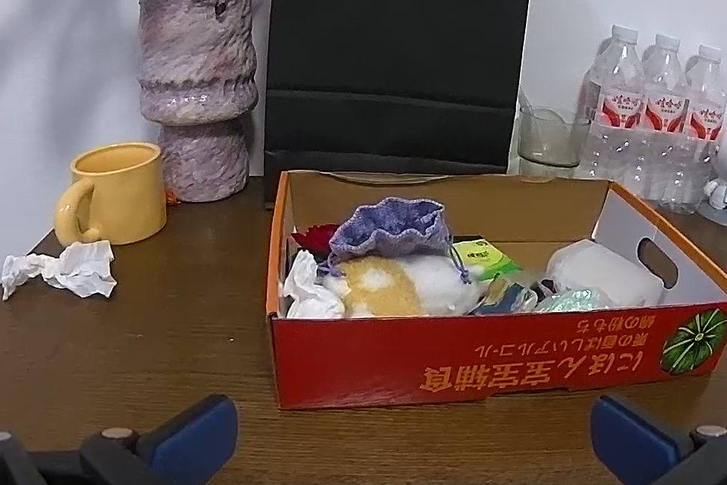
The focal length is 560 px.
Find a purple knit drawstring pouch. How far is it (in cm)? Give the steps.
Position in the image: (390, 229)
Endpoints: (333, 233), (451, 241)
Size in pixels = √((451 − 333)² + (241 − 233)²) = 118 px
Physical size ≈ 8.4 cm
Depth = focal length × physical size ÷ size in pixels = 560 × 8.4 ÷ 118 = 39.9 cm
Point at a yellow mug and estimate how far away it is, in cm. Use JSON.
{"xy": [113, 202], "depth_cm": 46.7}
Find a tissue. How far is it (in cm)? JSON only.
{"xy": [80, 269], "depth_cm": 41.8}
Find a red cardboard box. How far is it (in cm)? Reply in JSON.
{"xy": [469, 356], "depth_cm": 32.5}
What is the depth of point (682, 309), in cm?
34.1
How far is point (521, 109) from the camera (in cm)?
64.6
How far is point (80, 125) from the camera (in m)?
0.64
